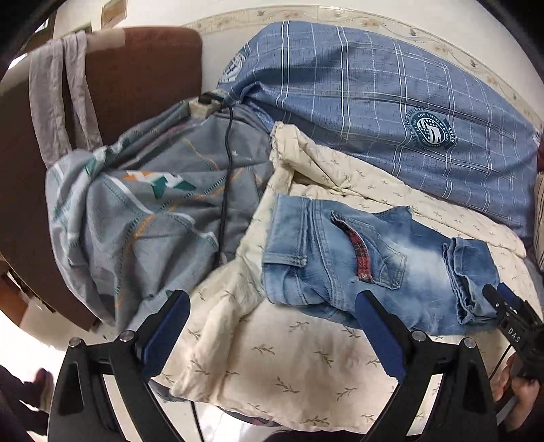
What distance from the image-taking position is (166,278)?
197mm

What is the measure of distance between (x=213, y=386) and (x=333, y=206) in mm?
281

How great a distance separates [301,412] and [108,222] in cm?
27.7

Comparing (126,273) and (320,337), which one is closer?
(126,273)

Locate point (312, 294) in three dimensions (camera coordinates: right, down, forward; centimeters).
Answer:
(4.2, 6.1, 20.2)

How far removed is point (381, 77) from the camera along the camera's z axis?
362 millimetres

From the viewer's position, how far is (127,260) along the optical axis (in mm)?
173

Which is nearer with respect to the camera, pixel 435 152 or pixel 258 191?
pixel 258 191

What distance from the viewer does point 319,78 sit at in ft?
1.363

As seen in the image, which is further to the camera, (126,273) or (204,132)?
(204,132)

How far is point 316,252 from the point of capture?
0.762 feet

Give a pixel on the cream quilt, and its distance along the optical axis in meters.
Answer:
(289, 357), 0.196 meters

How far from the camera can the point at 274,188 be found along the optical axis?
0.350m

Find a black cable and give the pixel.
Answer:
(229, 170)

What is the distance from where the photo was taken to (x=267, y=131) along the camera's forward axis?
45.7 cm

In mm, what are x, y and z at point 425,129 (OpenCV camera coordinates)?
(383, -258, 362)

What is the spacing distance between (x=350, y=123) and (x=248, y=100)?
0.266 m

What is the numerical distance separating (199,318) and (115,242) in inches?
4.48

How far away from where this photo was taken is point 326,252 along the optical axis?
0.772ft

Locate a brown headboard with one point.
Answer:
(136, 68)
